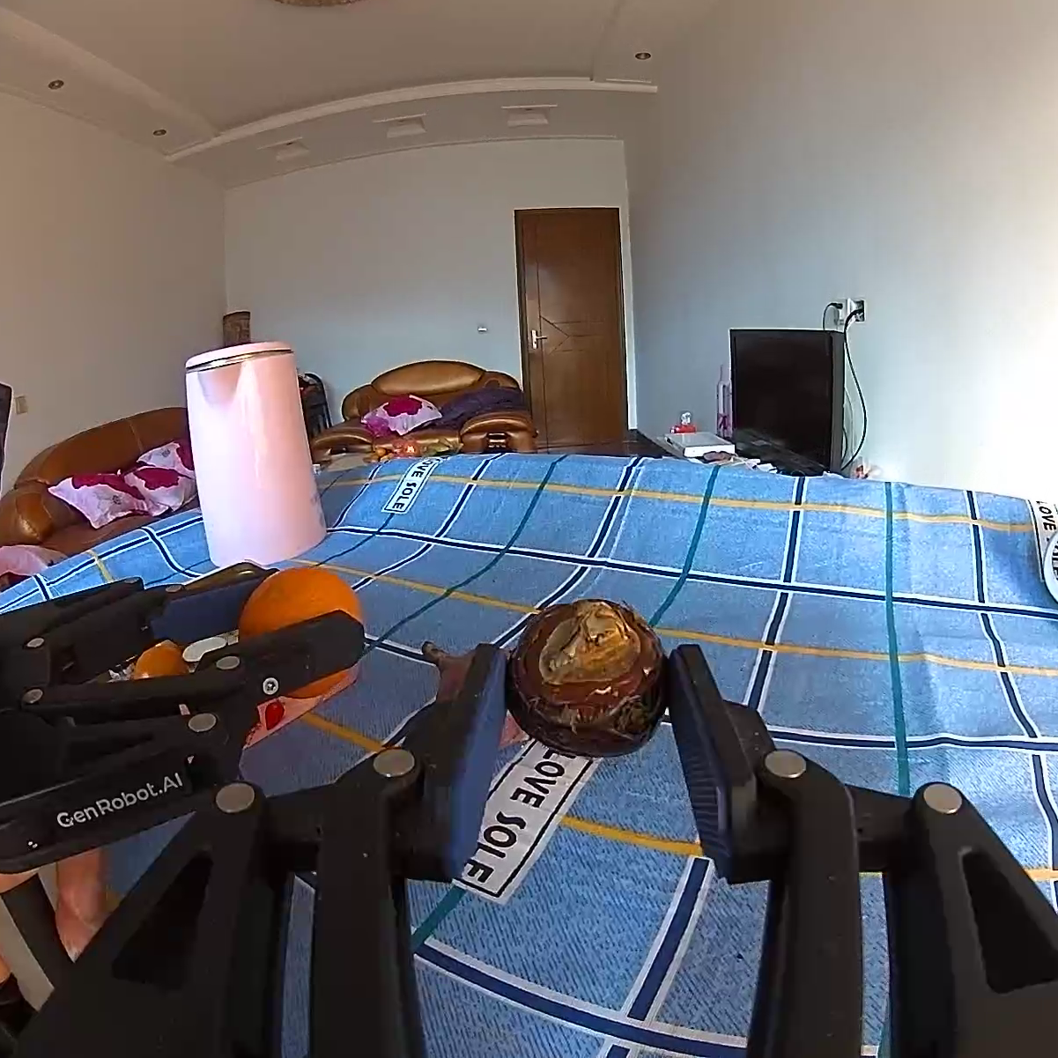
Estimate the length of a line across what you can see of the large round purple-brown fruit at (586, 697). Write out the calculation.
Physical span ≈ 3.5 cm
Edge pixels: (586, 600), (586, 755)
Span in the image = 755 − 600 = 155 px
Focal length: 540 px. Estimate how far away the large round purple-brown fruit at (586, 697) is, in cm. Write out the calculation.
Depth = focal length × physical span / span in the image = 540 × 3.5 / 155 = 12.2 cm
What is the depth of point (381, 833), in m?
0.060
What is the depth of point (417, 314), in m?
4.042
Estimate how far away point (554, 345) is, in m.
4.370
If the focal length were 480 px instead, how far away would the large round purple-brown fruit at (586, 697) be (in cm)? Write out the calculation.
Depth = focal length × physical span / span in the image = 480 × 3.5 / 155 = 10.8 cm
